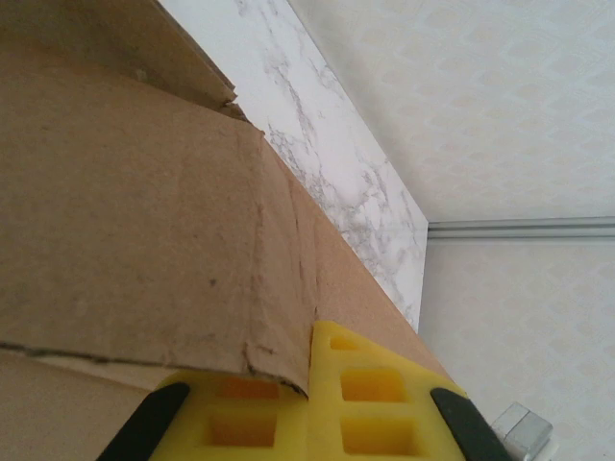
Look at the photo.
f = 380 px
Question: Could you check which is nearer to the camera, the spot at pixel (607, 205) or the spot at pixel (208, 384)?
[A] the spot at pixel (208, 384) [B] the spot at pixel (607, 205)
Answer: A

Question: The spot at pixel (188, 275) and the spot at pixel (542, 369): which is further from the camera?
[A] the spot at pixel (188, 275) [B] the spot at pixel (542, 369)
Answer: B

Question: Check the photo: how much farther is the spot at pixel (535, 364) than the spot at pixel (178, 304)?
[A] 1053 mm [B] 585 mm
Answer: B

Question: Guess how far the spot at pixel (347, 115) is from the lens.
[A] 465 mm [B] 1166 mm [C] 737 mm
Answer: A

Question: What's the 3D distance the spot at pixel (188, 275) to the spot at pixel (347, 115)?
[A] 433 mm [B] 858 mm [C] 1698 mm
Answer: A

